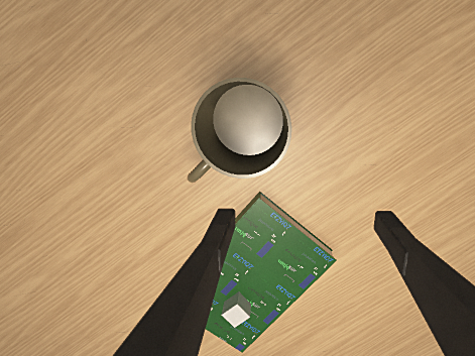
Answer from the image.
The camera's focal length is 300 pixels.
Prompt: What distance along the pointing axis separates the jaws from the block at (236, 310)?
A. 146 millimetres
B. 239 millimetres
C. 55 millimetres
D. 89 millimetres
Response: A

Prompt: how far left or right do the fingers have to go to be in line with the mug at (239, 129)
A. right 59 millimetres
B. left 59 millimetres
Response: B

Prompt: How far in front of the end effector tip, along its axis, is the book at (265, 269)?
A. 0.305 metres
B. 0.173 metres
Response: B

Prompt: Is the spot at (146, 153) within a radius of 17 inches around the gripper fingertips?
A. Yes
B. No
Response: A

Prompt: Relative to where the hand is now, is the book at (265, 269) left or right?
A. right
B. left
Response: B

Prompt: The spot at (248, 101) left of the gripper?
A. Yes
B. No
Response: A

